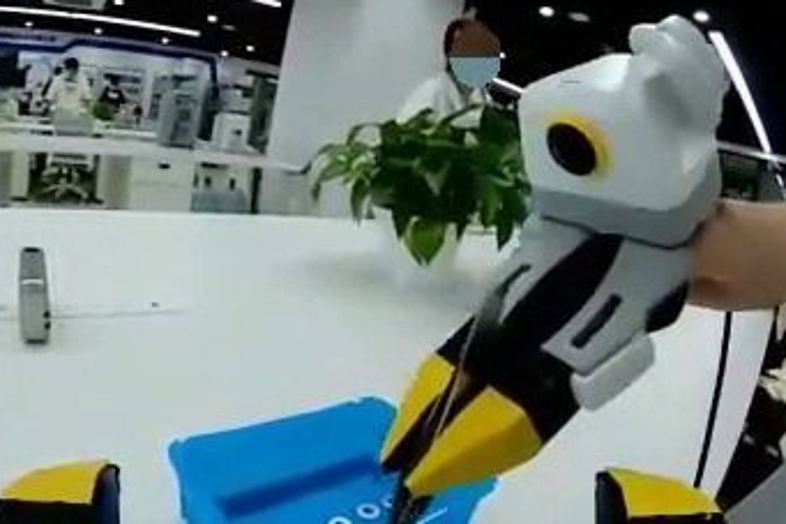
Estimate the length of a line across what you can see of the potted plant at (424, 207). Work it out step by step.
Actual span ≈ 22.8 cm
Edges: (407, 121), (435, 257)
Span in pixels = √((435 − 407)² + (257 − 121)²) = 139 px
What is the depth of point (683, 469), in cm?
35.5
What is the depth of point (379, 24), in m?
3.012
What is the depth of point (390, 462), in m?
0.161
